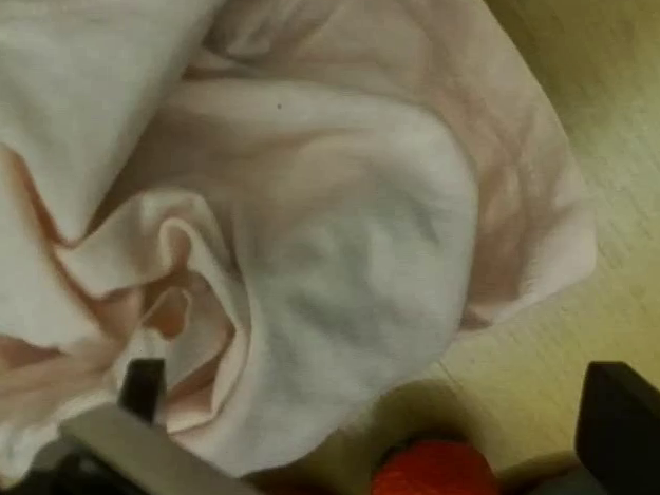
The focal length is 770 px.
Which lies at a shorter distance from the camera: the spot at pixel (133, 92) or the spot at pixel (596, 72)?
Of the spot at pixel (133, 92) and the spot at pixel (596, 72), nearest the camera position is the spot at pixel (133, 92).

What's the camera's distance to the crumpled pale pink cloth located at (332, 170)?
Measured from the camera, the crumpled pale pink cloth located at (332, 170) is 21.4 cm away.

Distance between the spot at pixel (96, 149) and the crumpled pale pink cloth located at (332, 170) please
Taking depth into account, the spot at pixel (96, 149) and the crumpled pale pink cloth located at (332, 170) are 6.4 cm apart.

which is nearer, the spot at pixel (376, 1) or the spot at pixel (96, 149)
Comparing how far the spot at pixel (376, 1) and the spot at pixel (96, 149) are from the camera, the nearer is the spot at pixel (96, 149).

